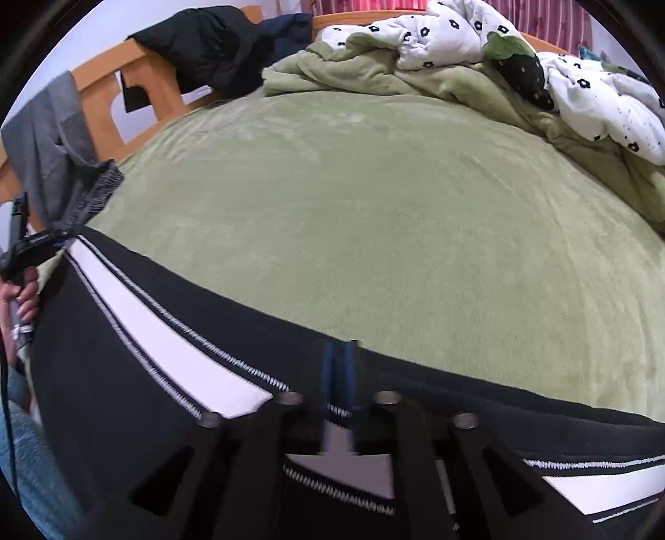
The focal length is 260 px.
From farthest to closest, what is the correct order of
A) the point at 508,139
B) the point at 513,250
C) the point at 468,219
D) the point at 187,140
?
1. the point at 187,140
2. the point at 508,139
3. the point at 468,219
4. the point at 513,250

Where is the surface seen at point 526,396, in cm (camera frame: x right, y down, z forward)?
(11.8, 7.1, 11.6)

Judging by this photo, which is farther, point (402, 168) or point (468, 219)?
point (402, 168)

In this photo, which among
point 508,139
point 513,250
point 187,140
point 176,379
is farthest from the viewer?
point 187,140

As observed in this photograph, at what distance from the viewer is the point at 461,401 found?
0.12 m

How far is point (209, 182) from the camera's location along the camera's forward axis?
0.973 feet

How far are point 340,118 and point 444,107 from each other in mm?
213

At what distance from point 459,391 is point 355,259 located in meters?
0.12

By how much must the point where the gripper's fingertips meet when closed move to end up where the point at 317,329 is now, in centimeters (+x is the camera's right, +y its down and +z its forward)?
(-1.4, -0.7, 3.3)

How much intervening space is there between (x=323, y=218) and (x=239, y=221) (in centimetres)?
8.6

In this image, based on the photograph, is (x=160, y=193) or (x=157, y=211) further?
(x=160, y=193)

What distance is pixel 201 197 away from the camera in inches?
10.90

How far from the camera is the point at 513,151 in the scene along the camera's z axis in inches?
11.13

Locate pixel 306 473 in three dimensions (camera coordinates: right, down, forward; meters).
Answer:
(-0.016, 0.101, 0.108)

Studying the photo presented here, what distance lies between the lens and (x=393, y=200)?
8.92 inches

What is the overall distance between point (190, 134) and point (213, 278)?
54.2 centimetres

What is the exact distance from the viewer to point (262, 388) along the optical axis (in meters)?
0.12

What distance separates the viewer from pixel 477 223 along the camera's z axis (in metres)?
0.20

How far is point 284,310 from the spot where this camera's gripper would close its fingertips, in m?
0.06

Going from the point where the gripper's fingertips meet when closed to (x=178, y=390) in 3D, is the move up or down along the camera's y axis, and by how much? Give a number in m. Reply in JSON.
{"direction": "down", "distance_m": 0.034}

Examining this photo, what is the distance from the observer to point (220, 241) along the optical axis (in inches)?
8.77

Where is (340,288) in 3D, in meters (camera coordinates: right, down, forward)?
(0.002, 0.004, 0.178)

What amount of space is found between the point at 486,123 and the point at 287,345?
495 millimetres

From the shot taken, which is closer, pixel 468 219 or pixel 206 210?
pixel 468 219

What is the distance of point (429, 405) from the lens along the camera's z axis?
0.12 metres

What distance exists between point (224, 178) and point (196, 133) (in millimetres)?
355

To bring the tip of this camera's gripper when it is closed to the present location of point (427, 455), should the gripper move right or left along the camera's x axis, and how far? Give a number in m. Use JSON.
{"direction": "right", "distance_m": 0.023}
